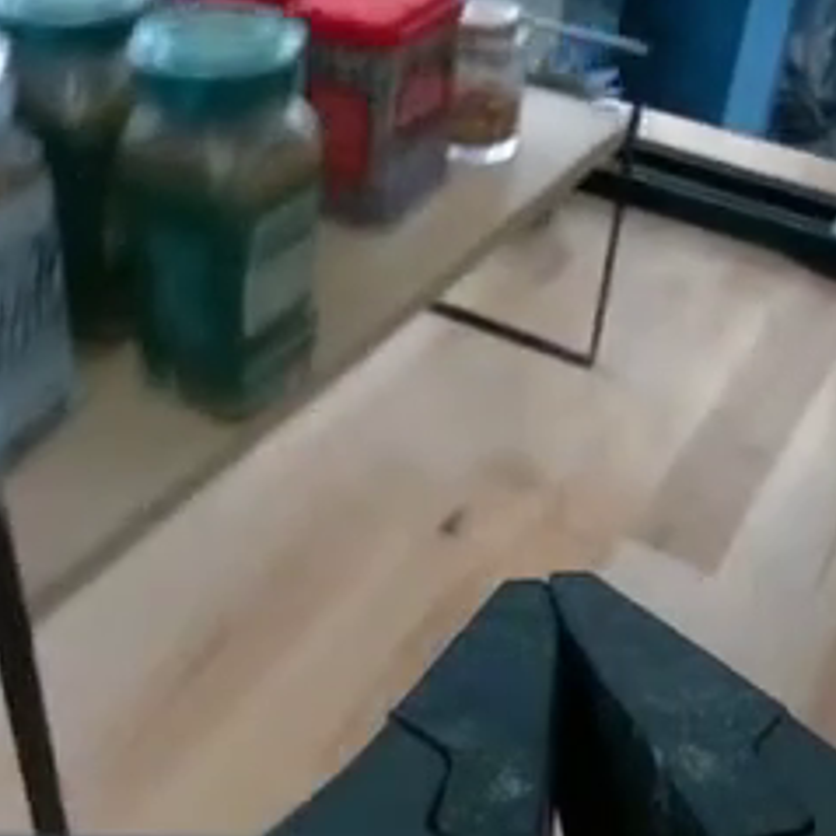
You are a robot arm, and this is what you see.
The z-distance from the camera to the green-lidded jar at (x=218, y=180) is 292 mm.
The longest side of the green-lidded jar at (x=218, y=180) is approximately 113 mm.
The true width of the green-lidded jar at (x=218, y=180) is 54 mm.
